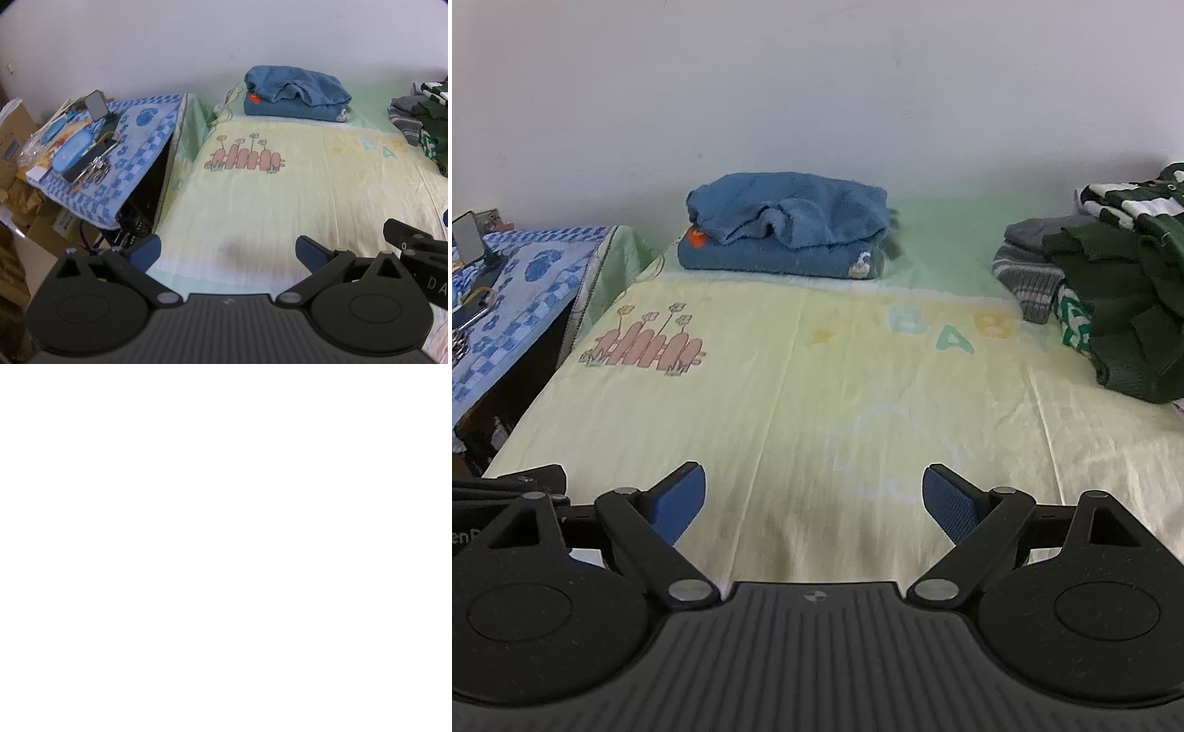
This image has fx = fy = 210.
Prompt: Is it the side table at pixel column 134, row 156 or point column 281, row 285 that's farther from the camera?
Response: The side table at pixel column 134, row 156

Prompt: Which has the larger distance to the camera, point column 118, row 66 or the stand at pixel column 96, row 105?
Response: Point column 118, row 66

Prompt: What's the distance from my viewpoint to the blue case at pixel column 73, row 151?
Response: About 0.429m

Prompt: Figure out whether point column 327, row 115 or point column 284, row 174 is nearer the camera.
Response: Point column 284, row 174

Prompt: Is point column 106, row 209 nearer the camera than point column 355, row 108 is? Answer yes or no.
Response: Yes

